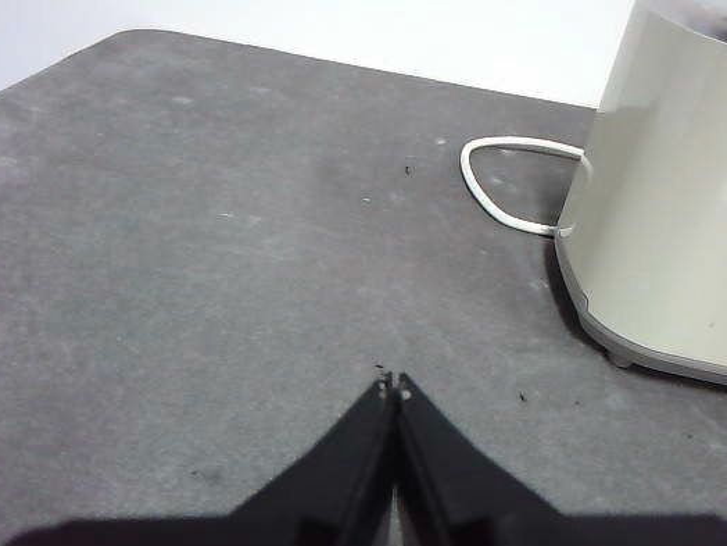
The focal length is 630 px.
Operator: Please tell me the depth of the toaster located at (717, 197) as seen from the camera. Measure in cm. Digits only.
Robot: 27.1
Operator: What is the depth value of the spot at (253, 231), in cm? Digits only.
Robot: 41.2
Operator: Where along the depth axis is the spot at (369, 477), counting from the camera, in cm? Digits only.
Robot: 9.6
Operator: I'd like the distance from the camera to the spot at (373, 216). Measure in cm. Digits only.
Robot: 45.1
